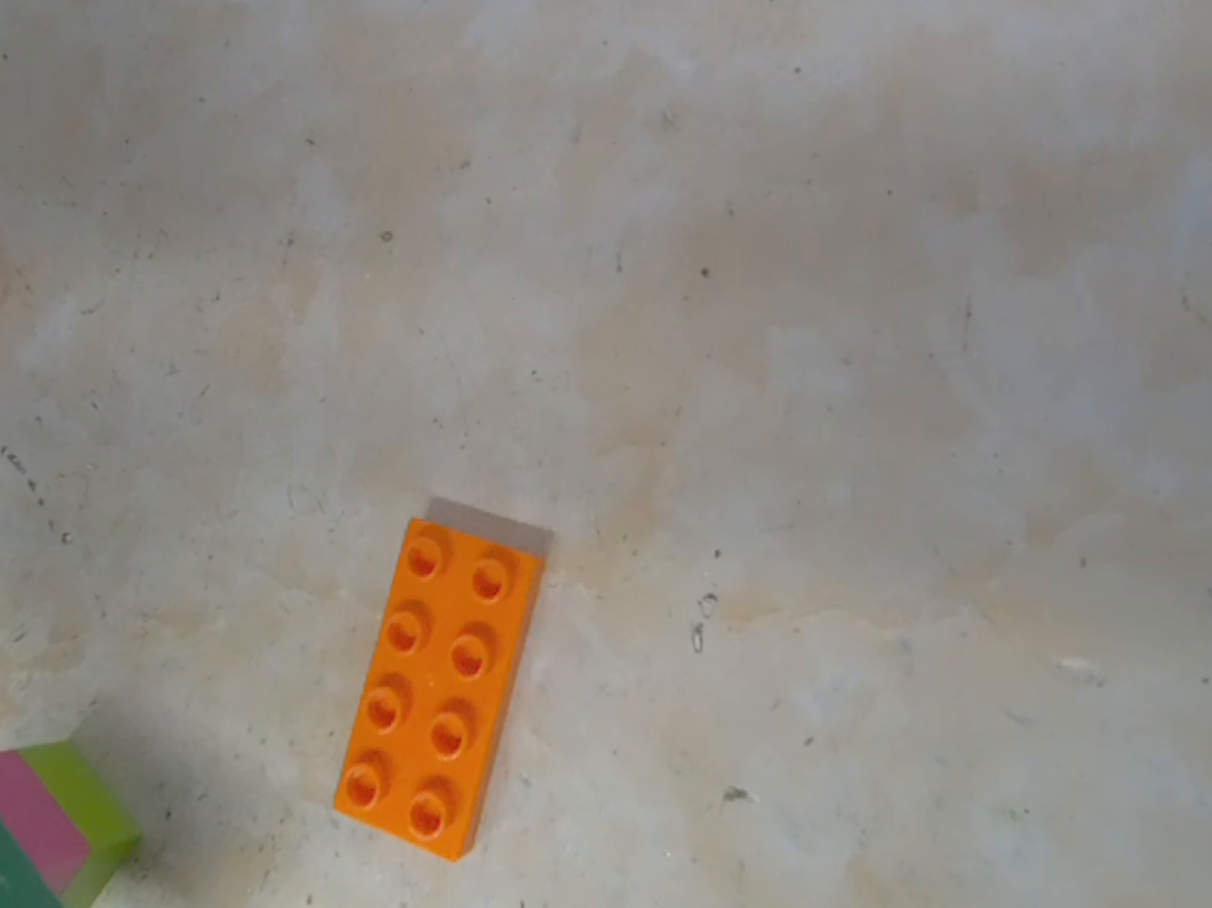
1. Which would a vertical shutter slit moving right-to-left across the frame expose last, the studs-up orange long brick at x=429, y=717 or the green long brick at x=108, y=831?
the green long brick
2. If you walked around to the far side and faced the camera, would the green long brick at x=108, y=831 be on your left or right relative to the studs-up orange long brick at x=429, y=717?
right
